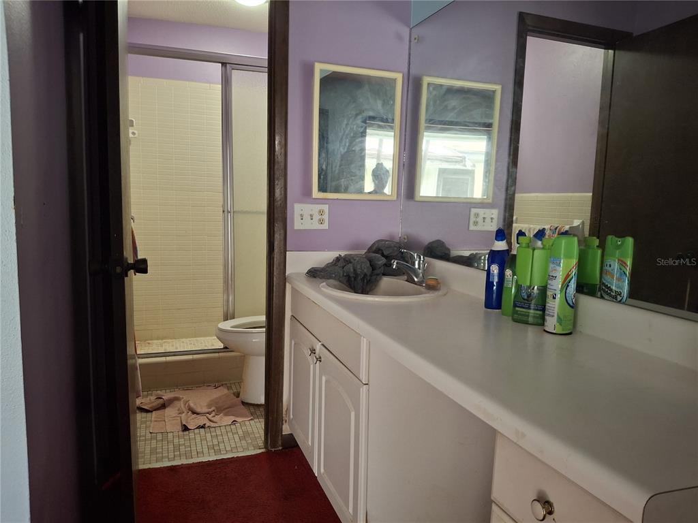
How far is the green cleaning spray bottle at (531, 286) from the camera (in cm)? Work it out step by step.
Opposite edges: (533, 238), (526, 324)
Actual size ≈ 24.8 cm
Size in pixels = √((533 − 526)² + (324 − 238)²) = 86 px
Focal length ≈ 500 px
Depth = focal length × actual size ÷ size in pixels = 500 × 24.8 ÷ 86 = 144.2 cm
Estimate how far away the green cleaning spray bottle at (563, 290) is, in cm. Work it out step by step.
Opposite edges: (565, 235), (558, 334)
Actual size ≈ 26.6 cm
Size in pixels = √((565 − 558)² + (334 − 235)²) = 99 px
Depth = focal length × actual size ÷ size in pixels = 500 × 26.6 ÷ 99 = 134.3 cm
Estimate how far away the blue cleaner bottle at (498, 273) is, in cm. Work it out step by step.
Opposite edges: (501, 227), (489, 309)
Actual size ≈ 27.0 cm
Size in pixels = √((501 − 489)² + (309 − 227)²) = 83 px
Depth = focal length × actual size ÷ size in pixels = 500 × 27.0 ÷ 83 = 162.7 cm
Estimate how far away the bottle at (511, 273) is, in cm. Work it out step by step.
Opposite edges: (521, 229), (503, 315)
Actual size ≈ 26.9 cm
Size in pixels = √((521 − 503)² + (315 − 229)²) = 88 px
Depth = focal length × actual size ÷ size in pixels = 500 × 26.9 ÷ 88 = 152.8 cm
